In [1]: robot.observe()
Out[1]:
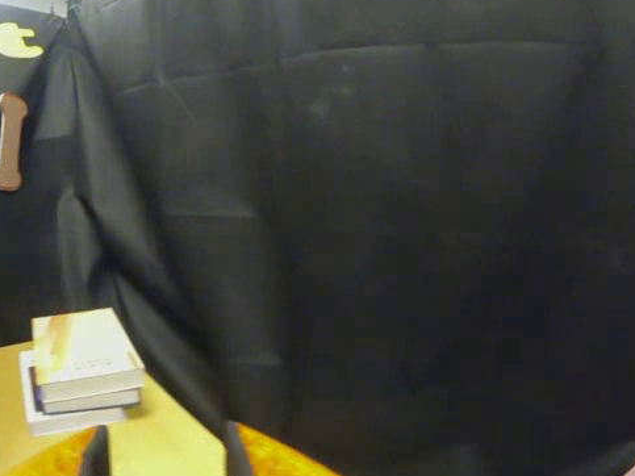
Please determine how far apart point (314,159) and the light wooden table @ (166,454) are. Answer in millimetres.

600

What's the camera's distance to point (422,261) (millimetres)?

698

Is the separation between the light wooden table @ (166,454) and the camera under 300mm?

No

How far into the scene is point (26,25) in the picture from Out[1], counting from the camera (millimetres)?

979

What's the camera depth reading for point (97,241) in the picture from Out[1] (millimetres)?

1097

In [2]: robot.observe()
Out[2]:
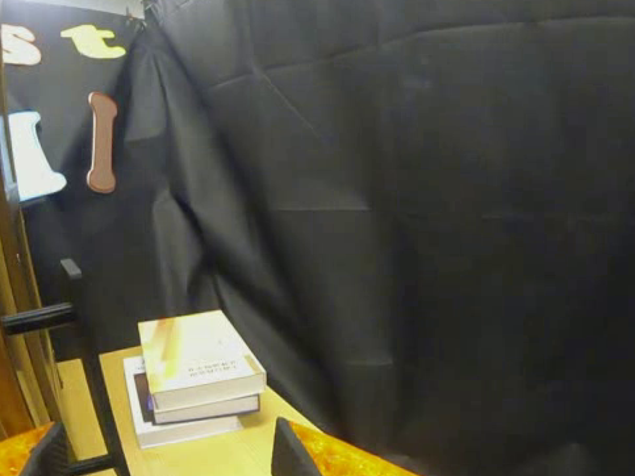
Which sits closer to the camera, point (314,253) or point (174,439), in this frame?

point (174,439)

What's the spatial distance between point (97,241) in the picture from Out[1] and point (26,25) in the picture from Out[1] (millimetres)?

889

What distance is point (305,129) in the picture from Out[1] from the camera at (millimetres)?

746

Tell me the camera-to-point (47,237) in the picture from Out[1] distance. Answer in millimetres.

999

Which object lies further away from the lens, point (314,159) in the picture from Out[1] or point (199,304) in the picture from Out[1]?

point (199,304) in the picture from Out[1]

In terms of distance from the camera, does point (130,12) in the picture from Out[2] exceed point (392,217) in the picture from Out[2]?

Yes

